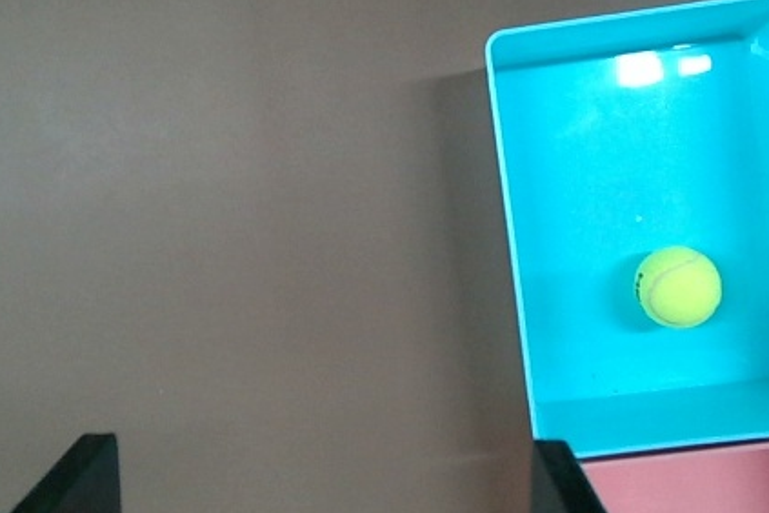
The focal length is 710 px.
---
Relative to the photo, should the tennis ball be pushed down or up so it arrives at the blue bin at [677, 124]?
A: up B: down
A
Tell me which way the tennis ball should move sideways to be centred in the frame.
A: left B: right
A
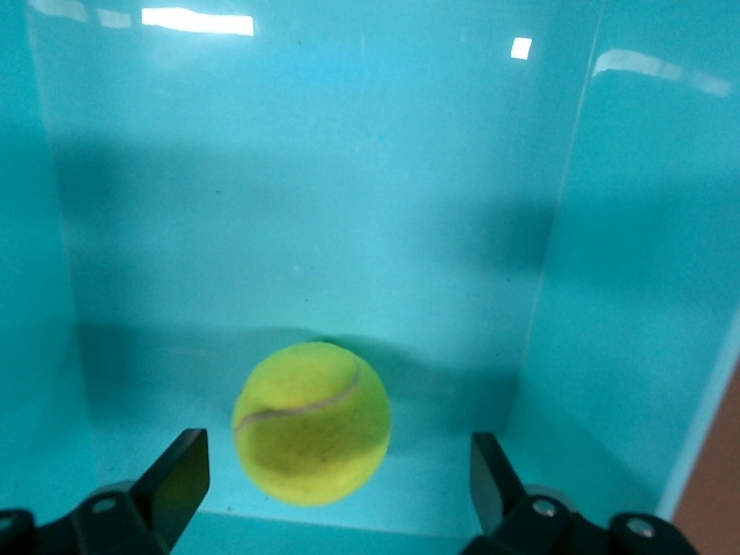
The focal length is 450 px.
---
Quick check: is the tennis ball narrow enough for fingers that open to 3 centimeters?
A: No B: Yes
A
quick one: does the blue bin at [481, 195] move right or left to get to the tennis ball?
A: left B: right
A
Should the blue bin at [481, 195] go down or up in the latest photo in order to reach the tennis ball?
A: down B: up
A
